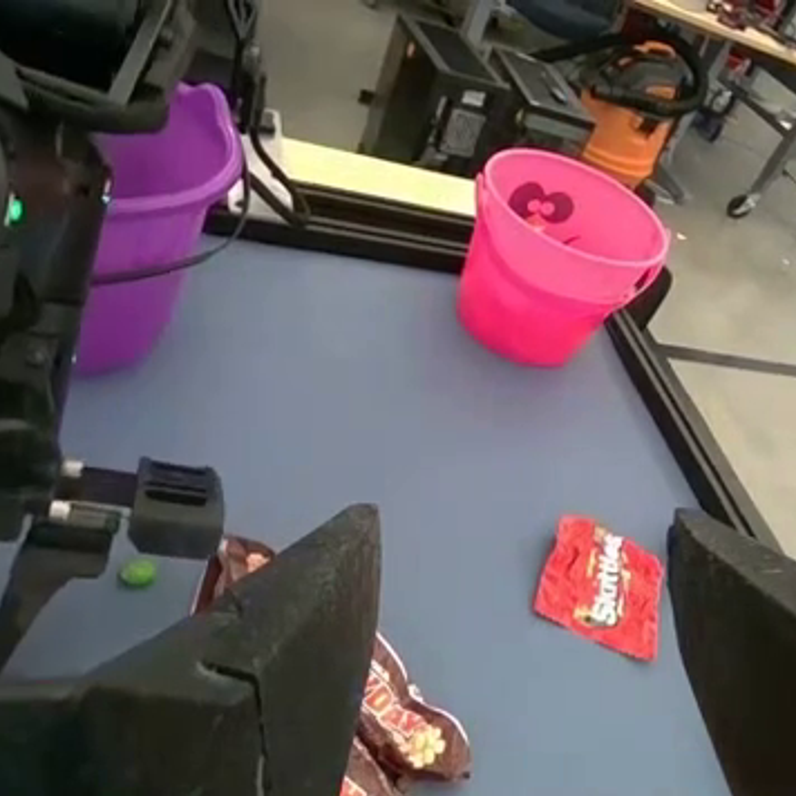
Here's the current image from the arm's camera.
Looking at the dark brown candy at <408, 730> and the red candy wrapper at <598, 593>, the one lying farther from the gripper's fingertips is the red candy wrapper.
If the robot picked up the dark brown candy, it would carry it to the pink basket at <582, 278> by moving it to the right in the frame.
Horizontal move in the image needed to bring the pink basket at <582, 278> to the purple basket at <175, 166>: left.
